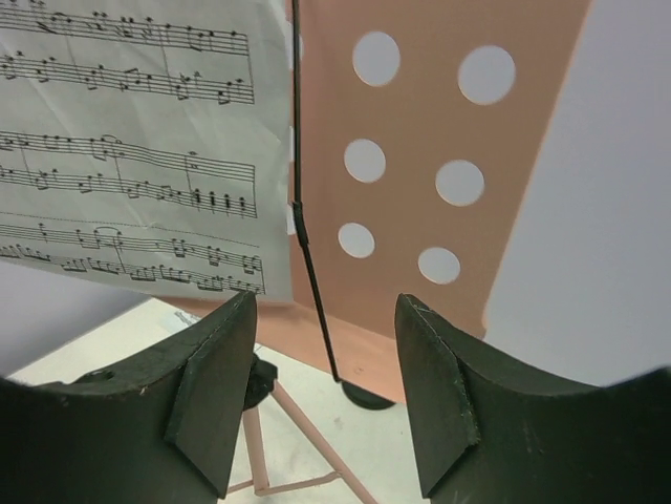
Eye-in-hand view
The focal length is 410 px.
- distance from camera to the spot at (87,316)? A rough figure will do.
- 84 cm.
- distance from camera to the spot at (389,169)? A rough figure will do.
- 18 cm.
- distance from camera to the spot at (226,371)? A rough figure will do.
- 11 cm.
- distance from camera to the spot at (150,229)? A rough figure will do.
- 24 cm.
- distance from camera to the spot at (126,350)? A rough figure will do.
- 77 cm.
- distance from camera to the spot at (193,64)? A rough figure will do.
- 19 cm.
